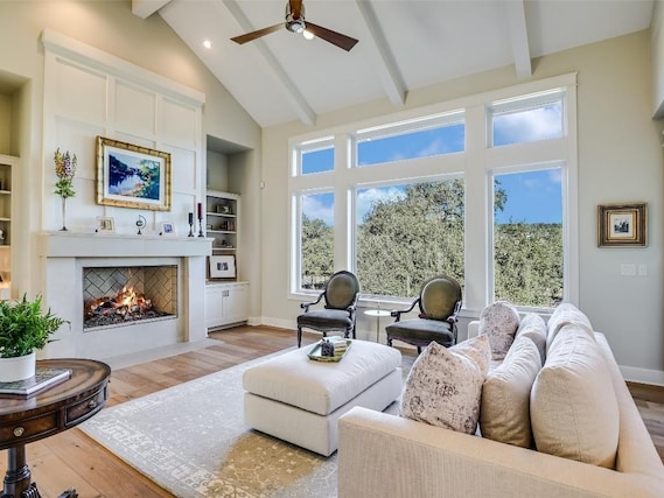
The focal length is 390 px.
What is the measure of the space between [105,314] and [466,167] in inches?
191

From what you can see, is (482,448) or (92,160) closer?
(482,448)

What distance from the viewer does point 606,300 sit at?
4028mm

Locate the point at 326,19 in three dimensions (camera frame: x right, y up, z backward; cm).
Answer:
(-8, 278, -467)

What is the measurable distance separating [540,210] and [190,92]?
485 cm

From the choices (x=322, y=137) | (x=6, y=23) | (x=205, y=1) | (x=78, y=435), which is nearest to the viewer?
(x=78, y=435)

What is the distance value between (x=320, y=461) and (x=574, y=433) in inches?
61.1

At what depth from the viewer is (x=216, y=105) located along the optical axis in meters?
5.93

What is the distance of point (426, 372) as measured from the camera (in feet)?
4.91

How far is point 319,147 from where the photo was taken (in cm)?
619

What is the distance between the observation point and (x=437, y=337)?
12.7ft

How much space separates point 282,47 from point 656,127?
431cm

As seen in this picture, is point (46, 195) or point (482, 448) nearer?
point (482, 448)

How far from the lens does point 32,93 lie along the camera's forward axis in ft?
13.1

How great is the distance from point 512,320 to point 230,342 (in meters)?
3.68

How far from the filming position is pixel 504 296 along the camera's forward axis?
184 inches

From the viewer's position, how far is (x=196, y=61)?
565cm

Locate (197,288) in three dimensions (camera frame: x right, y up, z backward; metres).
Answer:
(-1.94, -0.57, -5.51)

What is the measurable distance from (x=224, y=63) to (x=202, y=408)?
481 centimetres

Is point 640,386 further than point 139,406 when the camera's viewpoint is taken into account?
Yes

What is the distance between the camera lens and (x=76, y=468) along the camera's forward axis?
224 centimetres

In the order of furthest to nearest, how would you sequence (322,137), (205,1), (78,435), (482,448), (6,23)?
1. (322,137)
2. (205,1)
3. (6,23)
4. (78,435)
5. (482,448)

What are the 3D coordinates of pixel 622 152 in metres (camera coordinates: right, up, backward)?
(2.88, 0.96, -3.96)
